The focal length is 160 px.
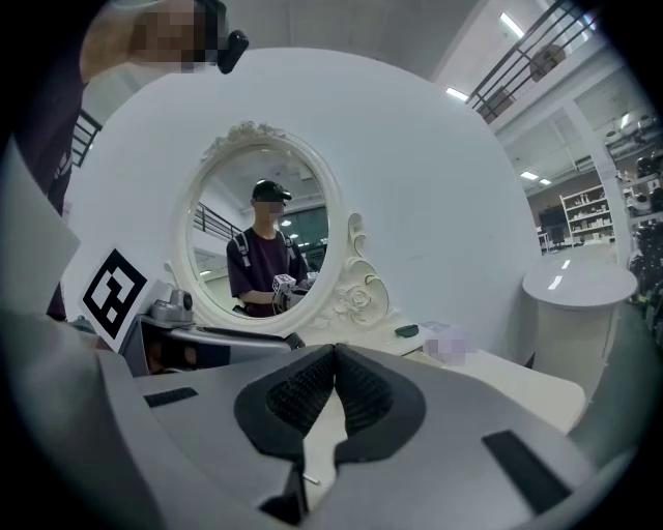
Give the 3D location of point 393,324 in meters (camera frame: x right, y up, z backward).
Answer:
(0.160, -0.156, -0.404)

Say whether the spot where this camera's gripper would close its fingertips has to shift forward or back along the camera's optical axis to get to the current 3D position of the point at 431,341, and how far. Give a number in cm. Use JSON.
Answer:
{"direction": "forward", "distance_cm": 18.7}

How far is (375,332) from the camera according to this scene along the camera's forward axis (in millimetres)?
385

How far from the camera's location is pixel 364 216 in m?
0.44

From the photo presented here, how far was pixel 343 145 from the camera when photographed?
451 mm

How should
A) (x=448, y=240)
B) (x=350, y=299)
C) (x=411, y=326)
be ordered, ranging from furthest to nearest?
1. (x=448, y=240)
2. (x=350, y=299)
3. (x=411, y=326)

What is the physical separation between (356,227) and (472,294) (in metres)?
0.53

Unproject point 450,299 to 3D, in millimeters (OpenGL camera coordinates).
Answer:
(401, -110, -470)

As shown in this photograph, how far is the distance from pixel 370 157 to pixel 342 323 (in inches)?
21.23

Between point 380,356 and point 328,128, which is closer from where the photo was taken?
point 380,356

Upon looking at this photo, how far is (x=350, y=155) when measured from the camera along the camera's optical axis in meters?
0.45

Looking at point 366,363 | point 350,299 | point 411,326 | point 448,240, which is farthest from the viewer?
point 448,240

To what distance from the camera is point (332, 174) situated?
422 millimetres

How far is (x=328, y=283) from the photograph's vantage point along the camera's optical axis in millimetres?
397

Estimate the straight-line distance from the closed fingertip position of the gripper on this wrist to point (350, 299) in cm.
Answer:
29.8

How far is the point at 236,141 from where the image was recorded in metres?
0.40

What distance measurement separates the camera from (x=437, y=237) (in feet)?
1.58

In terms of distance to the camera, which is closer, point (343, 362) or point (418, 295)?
point (343, 362)

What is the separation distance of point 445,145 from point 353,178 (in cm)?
59.3

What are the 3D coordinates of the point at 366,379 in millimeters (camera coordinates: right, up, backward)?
(16, -58, -71)

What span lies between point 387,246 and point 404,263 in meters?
0.07

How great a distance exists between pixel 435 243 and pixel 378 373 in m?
0.54

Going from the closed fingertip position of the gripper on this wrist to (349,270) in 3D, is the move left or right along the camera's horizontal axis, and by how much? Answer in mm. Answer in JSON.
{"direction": "right", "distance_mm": 45}

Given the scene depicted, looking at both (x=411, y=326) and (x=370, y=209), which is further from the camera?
(x=370, y=209)

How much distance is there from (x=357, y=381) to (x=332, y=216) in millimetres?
409

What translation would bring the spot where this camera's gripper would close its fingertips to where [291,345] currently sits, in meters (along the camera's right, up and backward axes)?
(-0.034, -0.020, -0.029)

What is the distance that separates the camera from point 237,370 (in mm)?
60
